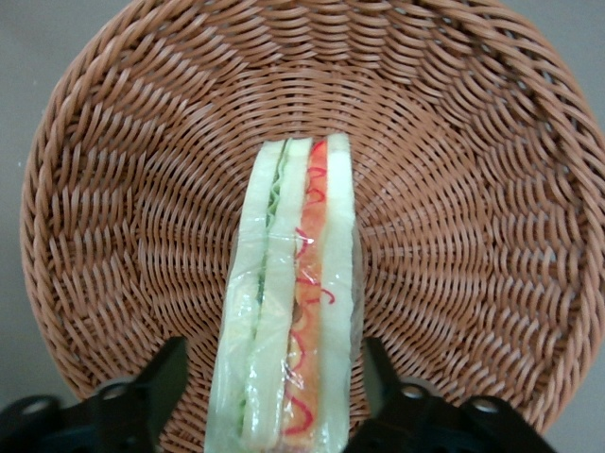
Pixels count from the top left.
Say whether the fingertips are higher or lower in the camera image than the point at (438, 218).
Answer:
lower
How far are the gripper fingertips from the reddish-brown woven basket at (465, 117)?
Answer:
151 mm
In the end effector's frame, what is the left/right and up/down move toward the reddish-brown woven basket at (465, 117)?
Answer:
97 mm right / 106 mm up
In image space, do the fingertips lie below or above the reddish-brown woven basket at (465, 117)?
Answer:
below
